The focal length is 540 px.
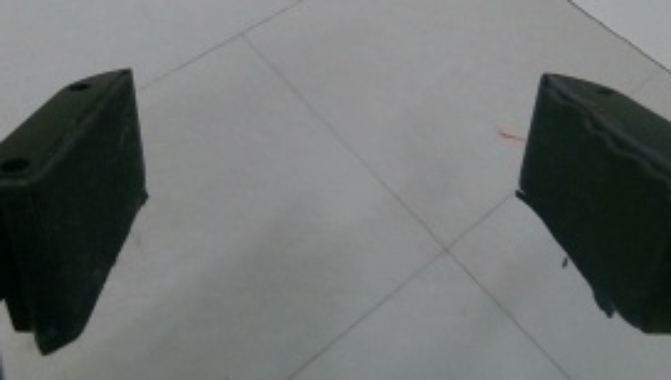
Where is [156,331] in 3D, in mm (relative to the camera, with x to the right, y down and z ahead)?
(-42, 33, 125)

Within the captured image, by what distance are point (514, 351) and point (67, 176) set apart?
0.104 m

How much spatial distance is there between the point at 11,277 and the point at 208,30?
0.115 m

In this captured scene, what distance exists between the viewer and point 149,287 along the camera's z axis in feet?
0.425

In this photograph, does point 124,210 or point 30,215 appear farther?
point 124,210

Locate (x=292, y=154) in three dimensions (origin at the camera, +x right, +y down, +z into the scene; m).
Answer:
(-0.012, -0.010, 0.149)

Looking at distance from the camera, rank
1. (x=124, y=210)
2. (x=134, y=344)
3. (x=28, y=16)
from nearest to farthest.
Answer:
(x=124, y=210) < (x=134, y=344) < (x=28, y=16)

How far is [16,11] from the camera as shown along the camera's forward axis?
167 millimetres

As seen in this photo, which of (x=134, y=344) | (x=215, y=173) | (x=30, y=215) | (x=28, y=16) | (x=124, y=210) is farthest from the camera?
(x=28, y=16)

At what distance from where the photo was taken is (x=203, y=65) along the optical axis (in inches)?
6.37

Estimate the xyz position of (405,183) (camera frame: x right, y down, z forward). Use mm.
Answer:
(19, -2, 148)

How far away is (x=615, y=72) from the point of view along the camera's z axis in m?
0.170

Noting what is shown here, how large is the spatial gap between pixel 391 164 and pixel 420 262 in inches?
1.14

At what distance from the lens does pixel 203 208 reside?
0.140 metres

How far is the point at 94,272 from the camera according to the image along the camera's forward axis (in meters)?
0.086

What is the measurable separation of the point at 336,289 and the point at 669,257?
74 millimetres

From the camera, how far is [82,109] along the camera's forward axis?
0.273 ft

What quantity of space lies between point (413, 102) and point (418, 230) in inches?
1.62

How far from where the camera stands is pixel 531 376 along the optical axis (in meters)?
0.127

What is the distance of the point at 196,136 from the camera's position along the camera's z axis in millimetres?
150

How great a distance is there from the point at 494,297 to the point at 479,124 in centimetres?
5.1

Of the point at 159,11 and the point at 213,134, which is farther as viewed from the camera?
the point at 159,11
